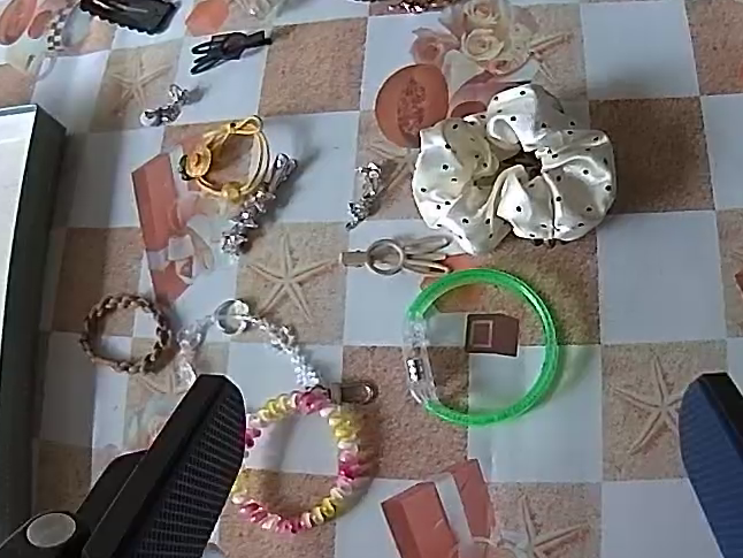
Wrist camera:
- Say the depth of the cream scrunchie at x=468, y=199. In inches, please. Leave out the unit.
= 13.3
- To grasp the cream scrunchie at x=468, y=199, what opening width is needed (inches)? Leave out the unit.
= 3.8
